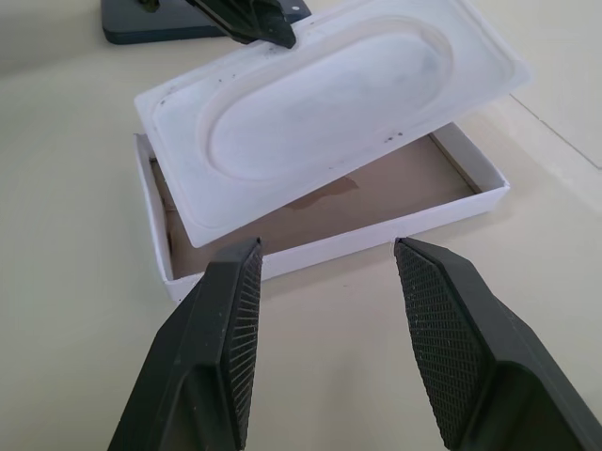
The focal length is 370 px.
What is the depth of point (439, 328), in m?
0.073
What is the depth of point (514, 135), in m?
0.242
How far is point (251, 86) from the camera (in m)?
0.188
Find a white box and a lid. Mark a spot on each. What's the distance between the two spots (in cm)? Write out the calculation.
White box: pixel (456, 160), depth ≈ 22.3 cm
Lid: pixel (268, 122), depth ≈ 18.1 cm
Offset across the image ≈ 11.1 cm
Depth offset = 22.3 − 18.1 = 4.2 cm
Distance = √(offset across the image² + depth offset²) = √(11.1² + 4.2²) = 11.9 cm
